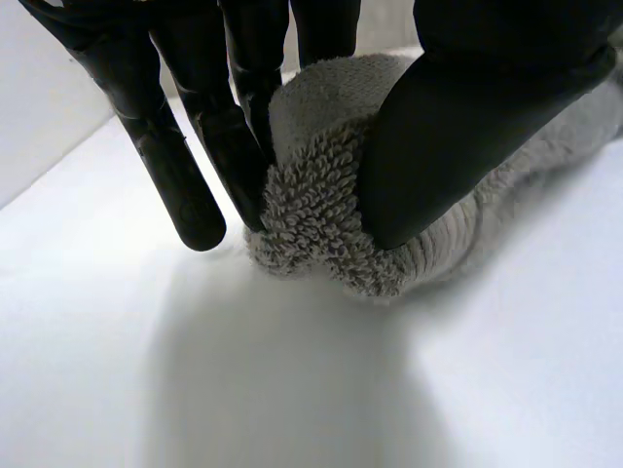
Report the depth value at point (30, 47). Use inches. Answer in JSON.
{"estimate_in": 20.3}
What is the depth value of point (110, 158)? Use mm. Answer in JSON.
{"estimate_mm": 467}
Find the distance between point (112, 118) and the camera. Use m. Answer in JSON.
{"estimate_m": 0.657}
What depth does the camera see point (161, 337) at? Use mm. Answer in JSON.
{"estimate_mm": 228}
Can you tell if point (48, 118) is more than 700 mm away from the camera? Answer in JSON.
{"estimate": false}
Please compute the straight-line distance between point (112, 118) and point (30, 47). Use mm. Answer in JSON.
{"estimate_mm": 155}
